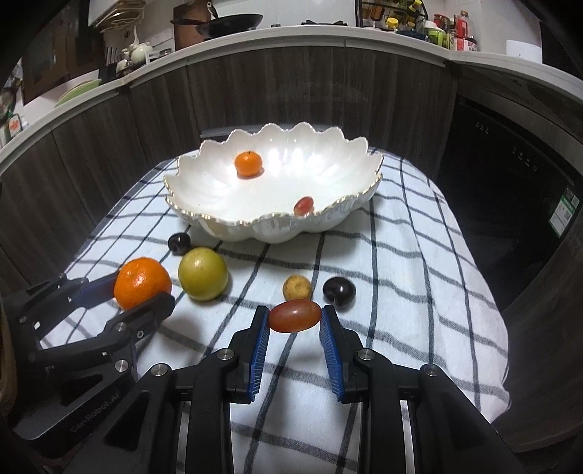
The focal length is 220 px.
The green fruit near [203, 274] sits 17.9cm from the camera.
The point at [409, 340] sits 15.8cm from the camera.
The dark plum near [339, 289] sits 18.0cm from the camera.
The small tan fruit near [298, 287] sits 18.4cm from the camera.
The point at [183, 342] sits 16.8cm from the camera.
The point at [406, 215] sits 26.2cm from the camera.
